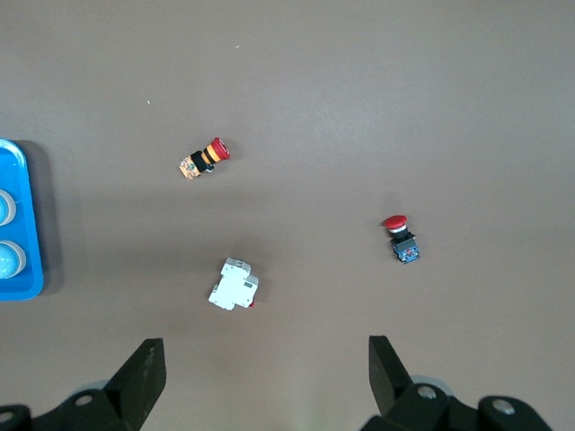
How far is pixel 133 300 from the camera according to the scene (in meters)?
0.616

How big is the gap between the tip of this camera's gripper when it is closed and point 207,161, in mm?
429

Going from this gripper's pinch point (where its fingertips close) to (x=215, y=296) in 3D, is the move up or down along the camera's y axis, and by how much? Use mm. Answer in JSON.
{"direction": "down", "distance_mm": 75}

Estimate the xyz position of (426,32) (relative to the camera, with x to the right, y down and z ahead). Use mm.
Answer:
(218, -294, 550)

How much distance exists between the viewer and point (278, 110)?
565 millimetres

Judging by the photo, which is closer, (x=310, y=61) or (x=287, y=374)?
(x=310, y=61)

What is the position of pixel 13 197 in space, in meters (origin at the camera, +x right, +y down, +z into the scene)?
(-0.458, -0.031, 0.572)

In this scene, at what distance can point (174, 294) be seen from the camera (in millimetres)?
617

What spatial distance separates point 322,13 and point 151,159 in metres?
0.358

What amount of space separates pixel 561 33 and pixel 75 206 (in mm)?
845

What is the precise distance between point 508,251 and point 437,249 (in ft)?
0.436

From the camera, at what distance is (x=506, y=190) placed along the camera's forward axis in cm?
60.4

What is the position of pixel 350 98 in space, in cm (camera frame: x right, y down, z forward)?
(10.0, -19.3, 56.5)

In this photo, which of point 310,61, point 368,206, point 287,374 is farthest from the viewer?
point 287,374

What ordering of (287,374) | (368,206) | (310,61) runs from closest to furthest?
(310,61) < (368,206) < (287,374)

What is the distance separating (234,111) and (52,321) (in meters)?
0.493

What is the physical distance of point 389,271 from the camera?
0.624 m

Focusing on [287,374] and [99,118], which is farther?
[287,374]

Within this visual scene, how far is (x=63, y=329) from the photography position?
0.621 meters

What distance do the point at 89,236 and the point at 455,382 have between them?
731mm

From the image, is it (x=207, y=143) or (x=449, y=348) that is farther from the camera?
(x=449, y=348)

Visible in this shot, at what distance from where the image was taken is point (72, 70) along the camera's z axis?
541mm

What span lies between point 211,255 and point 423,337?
0.423 metres

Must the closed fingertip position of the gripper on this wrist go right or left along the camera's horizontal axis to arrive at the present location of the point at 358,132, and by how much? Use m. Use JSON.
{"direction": "right", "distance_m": 0.126}

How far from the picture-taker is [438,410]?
3.79 inches

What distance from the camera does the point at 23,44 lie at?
1.741ft

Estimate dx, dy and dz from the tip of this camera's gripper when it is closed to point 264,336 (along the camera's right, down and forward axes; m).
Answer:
(-0.035, 0.160, 0.475)
